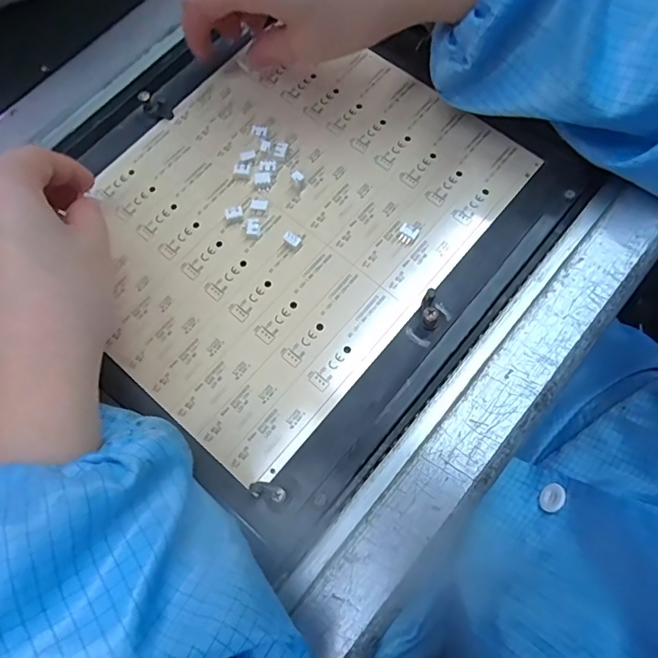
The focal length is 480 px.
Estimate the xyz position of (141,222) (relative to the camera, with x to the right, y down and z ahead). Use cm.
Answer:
(-11.5, -6.6, 29.2)

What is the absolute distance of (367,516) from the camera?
0.750 ft

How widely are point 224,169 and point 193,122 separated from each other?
0.142 ft

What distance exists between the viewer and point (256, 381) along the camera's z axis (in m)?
0.26

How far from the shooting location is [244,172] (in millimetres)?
294

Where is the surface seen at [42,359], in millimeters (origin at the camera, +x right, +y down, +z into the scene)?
(-107, 11, 178)

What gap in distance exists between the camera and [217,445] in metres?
0.25

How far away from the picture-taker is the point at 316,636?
0.21 metres

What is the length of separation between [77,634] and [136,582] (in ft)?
0.06

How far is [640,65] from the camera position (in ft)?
0.75

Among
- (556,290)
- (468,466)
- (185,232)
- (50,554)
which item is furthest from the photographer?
(185,232)

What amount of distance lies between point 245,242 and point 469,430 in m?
0.17

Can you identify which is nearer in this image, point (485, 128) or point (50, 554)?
point (50, 554)

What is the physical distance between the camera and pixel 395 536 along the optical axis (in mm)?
226

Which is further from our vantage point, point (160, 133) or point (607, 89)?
point (160, 133)

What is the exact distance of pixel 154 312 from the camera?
274 mm

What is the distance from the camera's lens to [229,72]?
0.32 m

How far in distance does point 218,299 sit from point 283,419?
7.9 centimetres

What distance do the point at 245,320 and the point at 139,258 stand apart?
7.7cm

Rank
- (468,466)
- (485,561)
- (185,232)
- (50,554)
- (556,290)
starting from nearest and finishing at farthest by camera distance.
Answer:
(50,554) → (468,466) → (556,290) → (185,232) → (485,561)

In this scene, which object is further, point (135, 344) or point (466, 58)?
point (135, 344)

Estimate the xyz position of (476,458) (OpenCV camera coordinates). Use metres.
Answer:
(0.073, 0.064, 0.235)

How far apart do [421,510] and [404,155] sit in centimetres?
20.9
